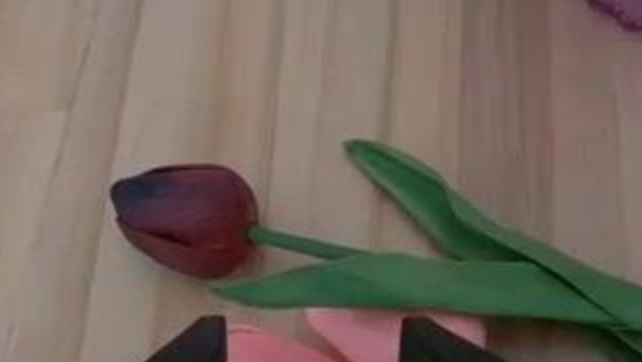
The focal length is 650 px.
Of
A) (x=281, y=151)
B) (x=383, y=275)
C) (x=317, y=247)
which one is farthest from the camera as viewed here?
(x=281, y=151)

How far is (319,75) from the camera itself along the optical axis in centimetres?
22.6

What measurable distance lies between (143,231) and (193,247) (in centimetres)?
1.7

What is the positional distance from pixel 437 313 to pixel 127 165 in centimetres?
11.9

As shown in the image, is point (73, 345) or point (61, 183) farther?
point (61, 183)

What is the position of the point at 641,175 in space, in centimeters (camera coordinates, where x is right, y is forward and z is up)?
(9.2, 19.7, 0.1)

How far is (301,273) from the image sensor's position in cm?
17.0

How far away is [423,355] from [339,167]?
12.1 centimetres

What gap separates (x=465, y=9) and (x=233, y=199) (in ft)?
0.341

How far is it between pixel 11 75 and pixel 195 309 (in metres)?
0.124

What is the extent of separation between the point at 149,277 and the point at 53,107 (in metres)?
0.080

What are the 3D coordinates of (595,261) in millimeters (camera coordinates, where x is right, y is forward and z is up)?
(77, 189, -23)

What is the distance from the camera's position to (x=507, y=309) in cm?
16.6

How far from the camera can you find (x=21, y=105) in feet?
0.784

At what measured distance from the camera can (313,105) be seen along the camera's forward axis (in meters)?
0.222

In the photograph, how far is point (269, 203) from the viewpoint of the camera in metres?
0.210

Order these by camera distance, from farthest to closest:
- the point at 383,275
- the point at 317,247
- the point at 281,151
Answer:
the point at 281,151 → the point at 317,247 → the point at 383,275

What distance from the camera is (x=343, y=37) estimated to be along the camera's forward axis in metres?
0.231

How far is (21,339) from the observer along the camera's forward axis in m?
0.202

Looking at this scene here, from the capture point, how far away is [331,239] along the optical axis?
7.94 inches

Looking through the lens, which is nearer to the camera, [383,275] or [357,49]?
[383,275]

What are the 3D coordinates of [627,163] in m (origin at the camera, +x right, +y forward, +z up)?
(0.089, 0.199, 0.005)

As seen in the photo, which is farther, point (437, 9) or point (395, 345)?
point (437, 9)
